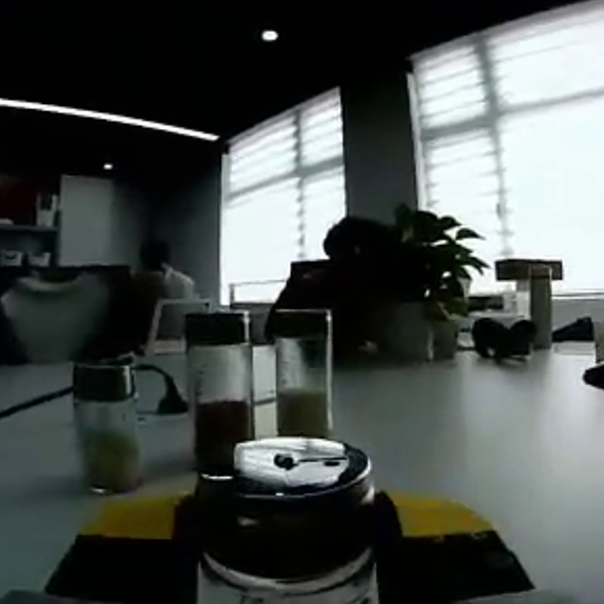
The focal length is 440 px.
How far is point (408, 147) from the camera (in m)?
2.749
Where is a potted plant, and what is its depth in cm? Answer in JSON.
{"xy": [439, 264], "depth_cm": 99.0}
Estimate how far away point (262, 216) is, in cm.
399.0
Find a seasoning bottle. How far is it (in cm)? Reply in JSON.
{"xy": [218, 335], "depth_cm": 33.2}
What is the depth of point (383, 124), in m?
2.898
